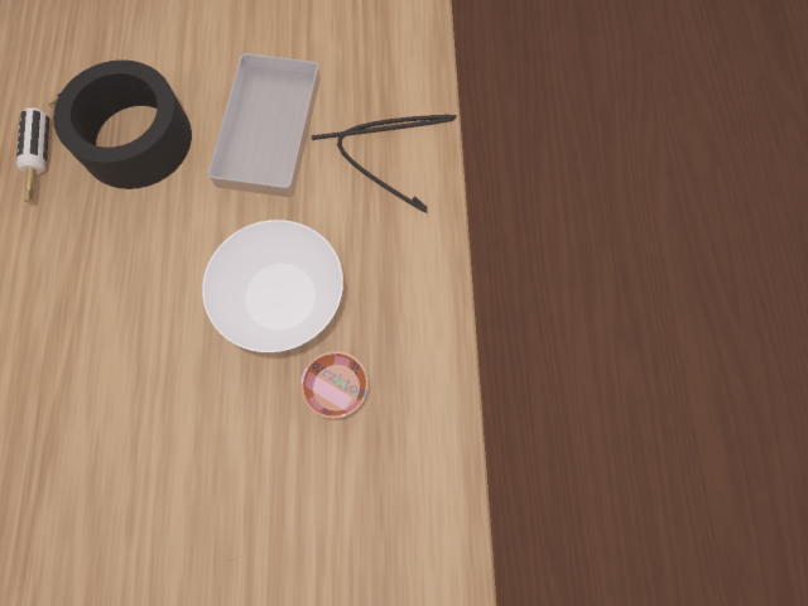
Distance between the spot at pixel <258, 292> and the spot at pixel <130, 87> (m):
0.23 m
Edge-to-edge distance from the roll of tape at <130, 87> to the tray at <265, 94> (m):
0.03 m
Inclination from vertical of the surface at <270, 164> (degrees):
90°
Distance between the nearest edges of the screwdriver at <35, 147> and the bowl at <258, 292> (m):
0.19 m
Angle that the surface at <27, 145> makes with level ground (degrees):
8°
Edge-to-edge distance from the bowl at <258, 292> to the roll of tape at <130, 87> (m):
0.11 m
